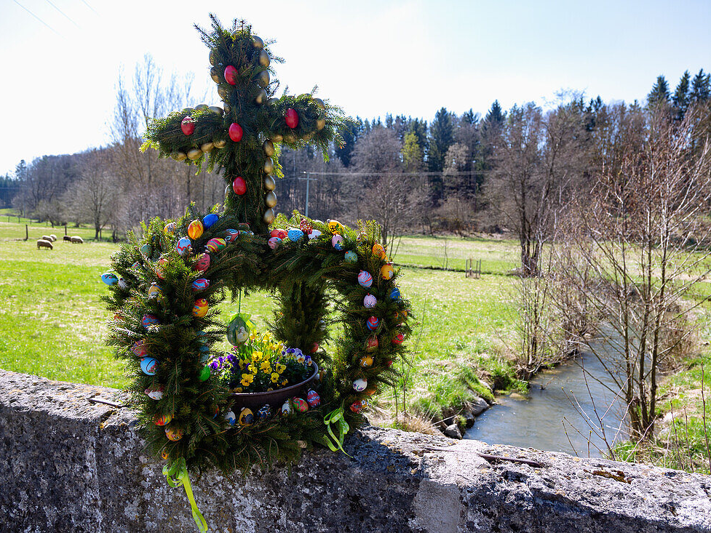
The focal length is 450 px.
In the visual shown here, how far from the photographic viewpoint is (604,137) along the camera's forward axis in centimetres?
3063

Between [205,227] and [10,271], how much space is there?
17332mm

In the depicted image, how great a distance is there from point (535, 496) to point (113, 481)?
2024mm

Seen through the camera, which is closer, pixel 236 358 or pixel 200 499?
pixel 200 499

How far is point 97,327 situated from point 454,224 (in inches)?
1551

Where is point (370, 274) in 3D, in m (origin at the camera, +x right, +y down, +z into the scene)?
(0.07, 0.04, 2.30)

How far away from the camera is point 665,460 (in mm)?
4484

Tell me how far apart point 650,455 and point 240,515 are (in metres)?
5.19

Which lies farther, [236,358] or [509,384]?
[509,384]

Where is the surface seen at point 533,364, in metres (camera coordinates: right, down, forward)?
(3.70, 2.04, 9.23)

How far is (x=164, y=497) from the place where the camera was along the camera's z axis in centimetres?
219

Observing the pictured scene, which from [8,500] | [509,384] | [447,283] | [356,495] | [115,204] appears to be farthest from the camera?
[115,204]

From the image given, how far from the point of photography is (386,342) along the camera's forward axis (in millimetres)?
2310

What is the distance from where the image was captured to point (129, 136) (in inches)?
1188

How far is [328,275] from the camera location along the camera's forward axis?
2.43m

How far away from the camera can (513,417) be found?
7.37 m

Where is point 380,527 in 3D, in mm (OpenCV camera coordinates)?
(108, 1146, 1955)

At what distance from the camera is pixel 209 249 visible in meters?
2.17

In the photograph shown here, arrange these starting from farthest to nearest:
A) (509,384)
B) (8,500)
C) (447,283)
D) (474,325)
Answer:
(447,283) > (474,325) > (509,384) > (8,500)

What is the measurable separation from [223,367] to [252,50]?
1770 mm

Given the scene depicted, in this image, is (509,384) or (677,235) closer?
(677,235)

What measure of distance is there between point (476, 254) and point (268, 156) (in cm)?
2993

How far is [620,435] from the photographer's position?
6563 mm
